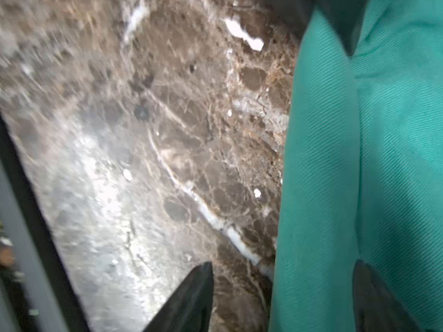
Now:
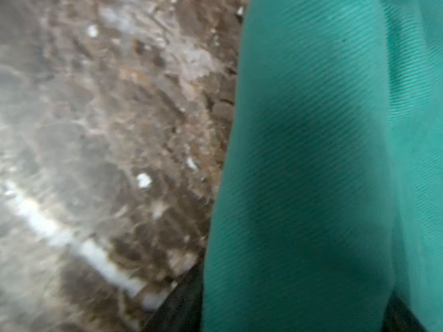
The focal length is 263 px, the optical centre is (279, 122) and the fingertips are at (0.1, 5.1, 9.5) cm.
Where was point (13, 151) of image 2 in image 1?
[197, 177]
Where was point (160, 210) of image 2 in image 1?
[267, 211]
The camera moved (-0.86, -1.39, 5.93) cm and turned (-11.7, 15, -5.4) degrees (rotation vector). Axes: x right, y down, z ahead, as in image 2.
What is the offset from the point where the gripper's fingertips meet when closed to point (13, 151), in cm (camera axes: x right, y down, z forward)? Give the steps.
In image 1: (197, 177)
Lens distortion: small
Corrected for the turn = (197, 177) rotated by (11.7, -15, 5.4) degrees = (112, 114)
Disparity in x = 112 - 13 = 99 px
Pixels from centre = 112 - 279 = -167 px
Depth = (focal length * move right - pixels from centre * move ahead) / disparity = (263 * (-0.86) - (-167) * 5.93) / 99 = (-226.18 - (-990.31)) / 99 = 764.13 / 99 = 7.7 cm
Right of the camera = (x - centre x) * depth / focal length = (13 - 279) * 7.7 / 263 = -7.8 cm
Down from the camera = (y - centre y) * depth / focal length = (151 - 122) * 7.7 / 263 = 0.8 cm
Offset = (right, down, depth) - fingertips = (-7.8, 0.8, 7.7) - (0.1, 5.1, 9.5) = (-7.9, -4.3, -1.8) cm
Is that point where the fingertips would close? no
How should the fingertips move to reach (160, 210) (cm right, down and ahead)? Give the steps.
In image 1: (267, 211)
Lens distortion: small
Corrected for the turn = (267, 211) rotated by (11.7, -15, 5.4) degrees = (192, 152)
Disparity in y = 152 - 210 = -58 px
Pixels from centre = 152 - 122 = 30 px
Depth = (focal length * move down - pixels from centre * move ahead) / disparity = (263 * (-1.39) - 30 * 5.93) / (-58) = (-365.57 - 177.9) / (-58) = -543.47 / (-58) = 9.4 cm
Right of the camera ~ -4.2 cm
Down from the camera ~ 2.9 cm
Offset = (right, down, depth) - fingertips = (-4.2, 2.9, 9.4) - (0.1, 5.1, 9.5) = (-4.3, -2.2, -0.1) cm
Is that point where the fingertips would close? no
